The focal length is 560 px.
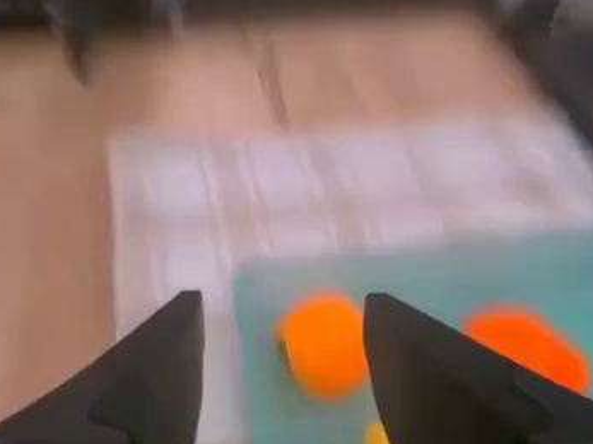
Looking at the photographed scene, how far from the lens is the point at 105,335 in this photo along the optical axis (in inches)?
12.57

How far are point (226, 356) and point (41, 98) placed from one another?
11.03 inches

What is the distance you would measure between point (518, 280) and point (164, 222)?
0.774 ft

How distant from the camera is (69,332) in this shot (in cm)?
31.7

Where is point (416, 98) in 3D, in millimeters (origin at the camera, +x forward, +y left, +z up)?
(499, -101, 107)

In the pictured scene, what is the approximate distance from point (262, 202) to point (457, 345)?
0.315m

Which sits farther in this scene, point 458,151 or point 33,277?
point 458,151

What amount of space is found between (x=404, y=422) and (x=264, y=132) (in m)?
0.370

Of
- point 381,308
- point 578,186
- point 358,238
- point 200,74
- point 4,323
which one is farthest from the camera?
point 200,74

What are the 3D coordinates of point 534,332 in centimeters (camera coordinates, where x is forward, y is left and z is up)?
(31.2, -12.5, -5.9)

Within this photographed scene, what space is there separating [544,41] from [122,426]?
23.08 inches

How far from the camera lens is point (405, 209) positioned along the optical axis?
407 millimetres

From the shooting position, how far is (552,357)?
0.305 m

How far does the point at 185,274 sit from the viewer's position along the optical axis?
347 mm

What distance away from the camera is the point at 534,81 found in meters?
0.526

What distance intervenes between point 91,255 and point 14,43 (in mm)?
259

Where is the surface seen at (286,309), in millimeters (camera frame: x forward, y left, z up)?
(342, 7, -54)

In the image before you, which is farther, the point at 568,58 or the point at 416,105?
the point at 568,58

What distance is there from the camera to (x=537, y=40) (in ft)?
1.818

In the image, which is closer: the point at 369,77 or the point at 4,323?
the point at 4,323

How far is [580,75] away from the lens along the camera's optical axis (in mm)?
529

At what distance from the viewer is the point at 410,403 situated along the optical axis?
0.088 metres

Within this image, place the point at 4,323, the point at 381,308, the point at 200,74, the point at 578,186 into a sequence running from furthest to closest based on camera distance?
the point at 200,74, the point at 578,186, the point at 4,323, the point at 381,308
